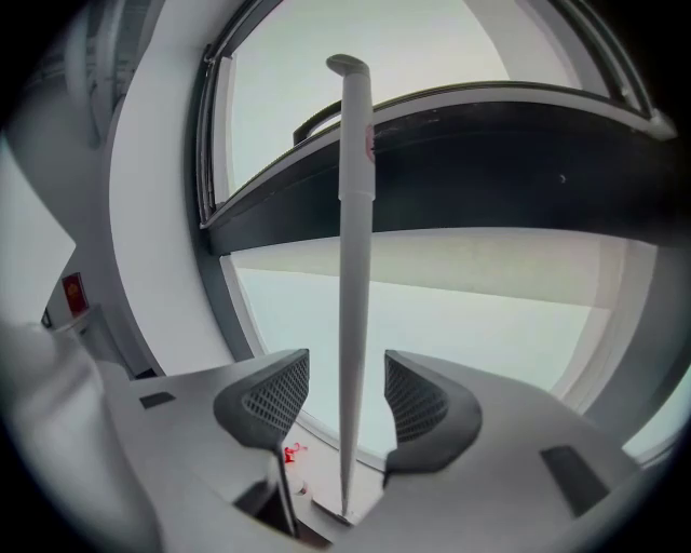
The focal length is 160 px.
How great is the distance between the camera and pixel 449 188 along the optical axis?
0.311 feet

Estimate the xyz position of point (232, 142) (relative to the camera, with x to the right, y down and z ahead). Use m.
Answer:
(-0.336, -0.388, 0.344)

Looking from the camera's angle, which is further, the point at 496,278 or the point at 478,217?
the point at 496,278

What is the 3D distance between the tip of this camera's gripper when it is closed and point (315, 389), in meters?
0.467

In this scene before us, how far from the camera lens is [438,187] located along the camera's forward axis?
0.323 ft

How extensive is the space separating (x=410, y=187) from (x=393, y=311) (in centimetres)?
16.1

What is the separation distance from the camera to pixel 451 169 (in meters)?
0.089

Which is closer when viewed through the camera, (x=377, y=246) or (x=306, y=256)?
(x=377, y=246)

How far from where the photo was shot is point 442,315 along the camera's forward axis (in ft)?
0.597

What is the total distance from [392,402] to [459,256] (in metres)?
0.150

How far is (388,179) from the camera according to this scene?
0.116m

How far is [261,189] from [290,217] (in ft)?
0.253

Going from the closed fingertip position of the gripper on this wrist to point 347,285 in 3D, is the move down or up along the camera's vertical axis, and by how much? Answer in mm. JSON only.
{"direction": "up", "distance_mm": 45}

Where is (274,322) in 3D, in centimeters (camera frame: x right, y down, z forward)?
(-20.5, 13.9, 43.3)

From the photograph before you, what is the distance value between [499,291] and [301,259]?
0.947ft

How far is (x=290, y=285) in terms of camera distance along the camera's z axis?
0.330 meters

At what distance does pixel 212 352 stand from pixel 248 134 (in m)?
0.696

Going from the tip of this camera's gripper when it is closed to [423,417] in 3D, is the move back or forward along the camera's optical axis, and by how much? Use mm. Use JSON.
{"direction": "back", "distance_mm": 40}

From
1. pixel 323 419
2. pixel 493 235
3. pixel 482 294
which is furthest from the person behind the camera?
pixel 323 419

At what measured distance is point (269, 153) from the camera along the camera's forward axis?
0.908 feet

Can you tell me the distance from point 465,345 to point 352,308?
0.581ft

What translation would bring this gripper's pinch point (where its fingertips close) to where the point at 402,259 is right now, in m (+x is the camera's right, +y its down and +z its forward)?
(0.073, -0.070, 0.082)

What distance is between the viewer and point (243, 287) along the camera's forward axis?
0.486 metres

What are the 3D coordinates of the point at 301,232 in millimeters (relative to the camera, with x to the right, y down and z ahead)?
(-53, -48, 185)

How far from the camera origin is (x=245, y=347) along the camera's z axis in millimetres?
533

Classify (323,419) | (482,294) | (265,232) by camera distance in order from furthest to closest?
1. (323,419)
2. (265,232)
3. (482,294)

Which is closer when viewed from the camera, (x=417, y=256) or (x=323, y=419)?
(x=417, y=256)
